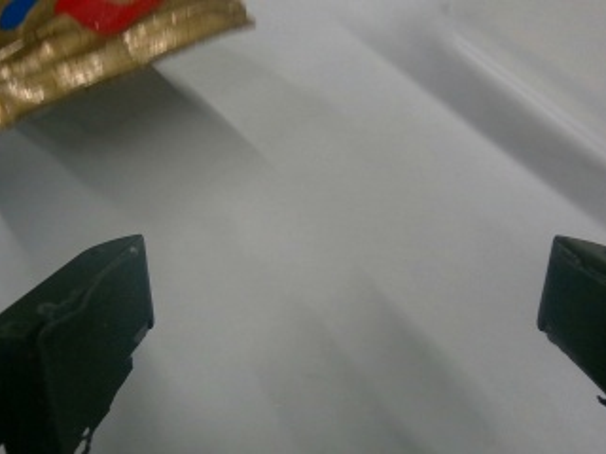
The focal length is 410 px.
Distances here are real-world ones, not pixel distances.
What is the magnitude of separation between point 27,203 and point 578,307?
0.178m

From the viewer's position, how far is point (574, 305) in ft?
0.258

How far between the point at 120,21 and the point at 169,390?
0.114m

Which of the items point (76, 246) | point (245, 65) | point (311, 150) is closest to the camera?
point (76, 246)

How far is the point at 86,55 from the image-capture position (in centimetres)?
12.4

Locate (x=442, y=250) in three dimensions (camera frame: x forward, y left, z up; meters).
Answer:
(0.156, -0.053, -0.009)

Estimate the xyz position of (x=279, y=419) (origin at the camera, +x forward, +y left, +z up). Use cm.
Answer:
(12.6, 0.7, -5.9)

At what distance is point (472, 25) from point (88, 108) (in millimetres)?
196

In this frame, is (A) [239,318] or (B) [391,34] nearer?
(A) [239,318]

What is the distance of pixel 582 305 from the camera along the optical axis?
0.252ft

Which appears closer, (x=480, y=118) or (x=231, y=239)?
(x=231, y=239)

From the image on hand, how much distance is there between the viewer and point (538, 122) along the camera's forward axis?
189 millimetres

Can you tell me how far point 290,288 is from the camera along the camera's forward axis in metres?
0.146

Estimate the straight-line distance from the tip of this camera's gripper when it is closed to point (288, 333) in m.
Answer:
0.042

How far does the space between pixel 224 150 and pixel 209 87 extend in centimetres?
3.7

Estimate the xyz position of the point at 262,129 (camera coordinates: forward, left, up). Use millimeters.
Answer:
(178, 18, 42)

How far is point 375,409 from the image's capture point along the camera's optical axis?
0.424 feet

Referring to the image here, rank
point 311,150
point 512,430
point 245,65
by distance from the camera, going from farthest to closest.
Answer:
1. point 245,65
2. point 311,150
3. point 512,430

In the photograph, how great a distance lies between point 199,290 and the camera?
144 mm

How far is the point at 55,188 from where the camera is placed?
16.0 cm

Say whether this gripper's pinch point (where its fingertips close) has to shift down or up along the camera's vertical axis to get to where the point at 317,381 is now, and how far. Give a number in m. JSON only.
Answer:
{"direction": "down", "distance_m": 0.043}

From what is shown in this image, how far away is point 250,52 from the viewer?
200 millimetres

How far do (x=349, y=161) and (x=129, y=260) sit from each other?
0.112 metres

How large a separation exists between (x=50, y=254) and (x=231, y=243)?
0.212ft

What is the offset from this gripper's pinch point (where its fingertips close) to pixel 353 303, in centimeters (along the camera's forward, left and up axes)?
(3.2, -0.7, -2.0)

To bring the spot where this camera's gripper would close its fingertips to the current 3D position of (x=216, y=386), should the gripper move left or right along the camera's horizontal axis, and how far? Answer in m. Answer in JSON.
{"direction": "left", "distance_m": 0.037}
